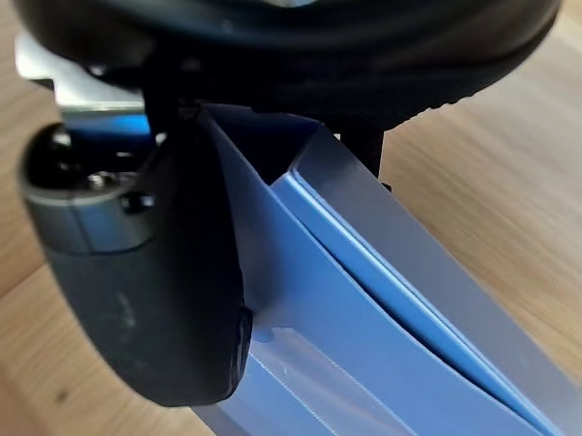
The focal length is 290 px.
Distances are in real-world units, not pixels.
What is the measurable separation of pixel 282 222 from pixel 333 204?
0.012m

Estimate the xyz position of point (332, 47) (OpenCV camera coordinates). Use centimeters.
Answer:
(0.6, -2.5, 4.4)

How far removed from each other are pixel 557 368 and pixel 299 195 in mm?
89

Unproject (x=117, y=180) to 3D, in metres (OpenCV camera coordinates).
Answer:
(-0.026, -0.006, 0.045)

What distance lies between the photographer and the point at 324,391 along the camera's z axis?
0.343 ft

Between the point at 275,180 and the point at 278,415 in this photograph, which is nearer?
the point at 275,180

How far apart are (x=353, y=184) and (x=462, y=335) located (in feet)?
0.138

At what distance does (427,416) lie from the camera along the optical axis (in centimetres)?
8.3

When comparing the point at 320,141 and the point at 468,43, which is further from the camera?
the point at 320,141

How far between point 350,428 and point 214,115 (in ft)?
0.405

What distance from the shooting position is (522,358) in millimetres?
72

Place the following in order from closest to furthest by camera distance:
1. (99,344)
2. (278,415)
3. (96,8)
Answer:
1. (96,8)
2. (99,344)
3. (278,415)

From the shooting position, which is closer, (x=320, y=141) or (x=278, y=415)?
(x=320, y=141)

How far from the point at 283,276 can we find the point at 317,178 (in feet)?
0.094

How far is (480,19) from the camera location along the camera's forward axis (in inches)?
1.66

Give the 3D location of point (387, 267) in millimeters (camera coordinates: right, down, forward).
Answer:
(20, 10, 61)

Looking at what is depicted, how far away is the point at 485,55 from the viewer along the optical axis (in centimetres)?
4.9

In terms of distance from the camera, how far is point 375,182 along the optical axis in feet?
0.235

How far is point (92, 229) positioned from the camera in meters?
0.045

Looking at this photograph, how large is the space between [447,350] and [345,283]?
0.028 meters

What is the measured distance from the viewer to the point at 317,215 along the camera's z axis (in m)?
0.061

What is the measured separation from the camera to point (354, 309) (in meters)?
0.071

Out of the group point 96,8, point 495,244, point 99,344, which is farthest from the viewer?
point 495,244
